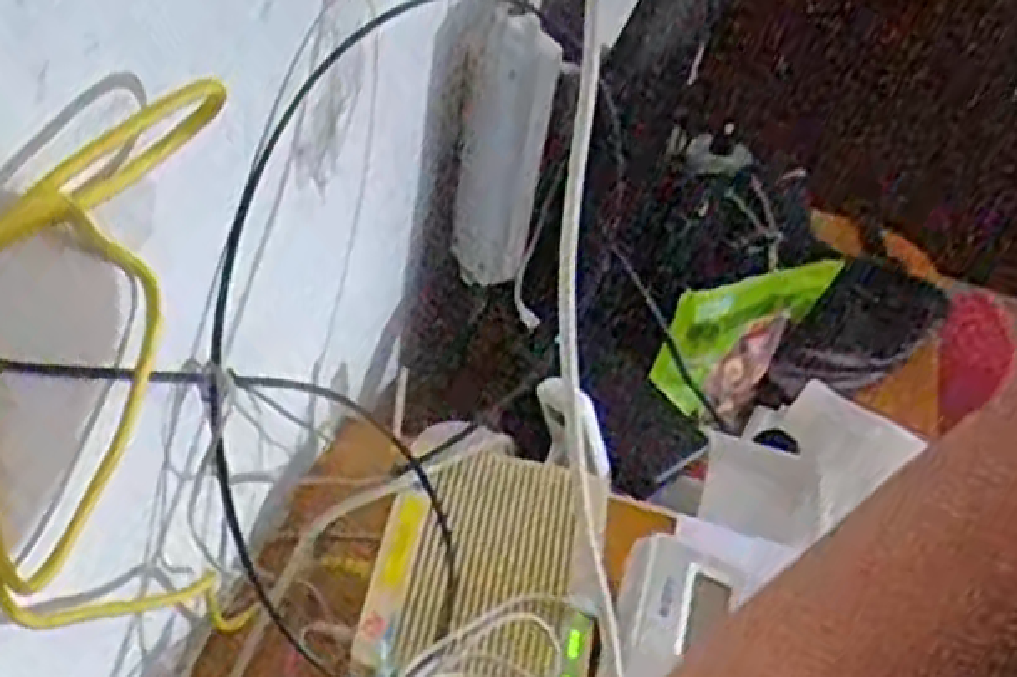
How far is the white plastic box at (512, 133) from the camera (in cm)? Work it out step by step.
Endpoints: (528, 14), (473, 285)
Real span ≈ 19.1 cm
Span in the image = √((528 − 473)² + (285 − 14)²) = 277 px
Focal length ≈ 1130 px
Distance = focal length × real span ÷ span in the image = 1130 × 19.1 ÷ 277 = 77.9 cm
